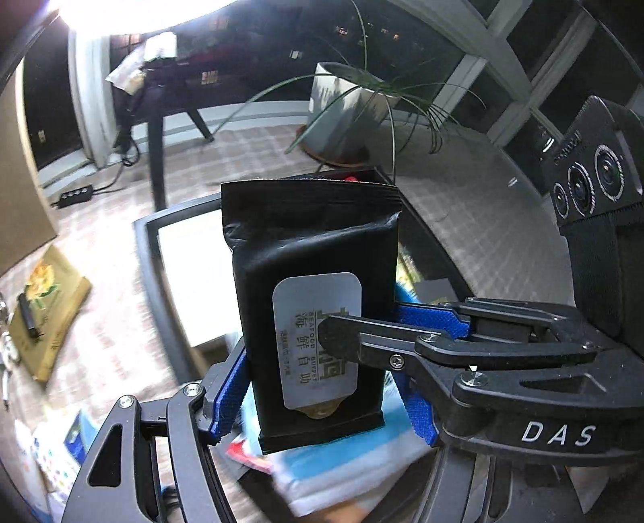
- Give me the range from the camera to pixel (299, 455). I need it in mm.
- 130mm or so.
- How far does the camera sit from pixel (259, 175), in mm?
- The depth is 332mm.
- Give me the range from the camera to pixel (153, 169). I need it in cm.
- Roughly 21.2cm from the viewpoint.
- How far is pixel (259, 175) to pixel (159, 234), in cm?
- The distance is about 18.0cm.
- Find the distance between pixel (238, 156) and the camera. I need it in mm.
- That's 338mm.
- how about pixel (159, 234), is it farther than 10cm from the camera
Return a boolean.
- True
